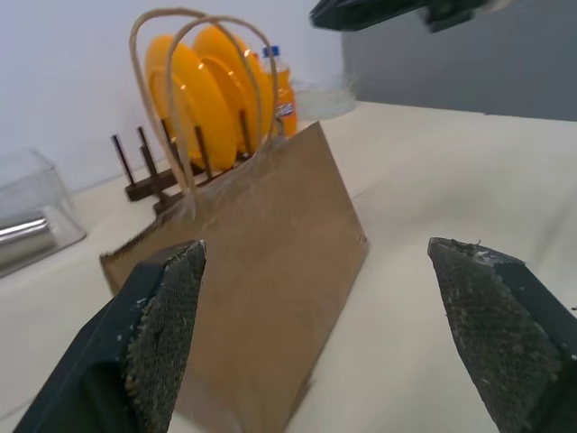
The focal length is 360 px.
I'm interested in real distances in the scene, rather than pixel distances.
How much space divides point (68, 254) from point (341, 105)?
545mm

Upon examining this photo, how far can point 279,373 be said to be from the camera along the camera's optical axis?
20.4 centimetres

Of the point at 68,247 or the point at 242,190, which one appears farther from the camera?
the point at 68,247

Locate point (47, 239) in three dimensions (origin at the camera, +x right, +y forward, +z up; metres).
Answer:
(-0.283, 0.413, -0.025)

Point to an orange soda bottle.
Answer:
(280,91)

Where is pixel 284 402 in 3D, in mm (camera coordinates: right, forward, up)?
(-2, 202, -105)

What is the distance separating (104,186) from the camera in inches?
22.66

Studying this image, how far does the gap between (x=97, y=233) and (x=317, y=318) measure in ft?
1.08

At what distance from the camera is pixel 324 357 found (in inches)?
9.21

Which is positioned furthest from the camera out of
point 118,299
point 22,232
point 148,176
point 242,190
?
point 148,176

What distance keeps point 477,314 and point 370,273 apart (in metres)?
0.22

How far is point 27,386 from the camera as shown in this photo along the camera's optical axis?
10.01 inches

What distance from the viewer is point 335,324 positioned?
0.26m

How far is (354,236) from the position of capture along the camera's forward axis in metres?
0.30

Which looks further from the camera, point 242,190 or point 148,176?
point 148,176

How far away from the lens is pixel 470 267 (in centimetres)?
8.1

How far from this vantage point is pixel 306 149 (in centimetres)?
26.6

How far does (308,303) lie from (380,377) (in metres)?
0.06
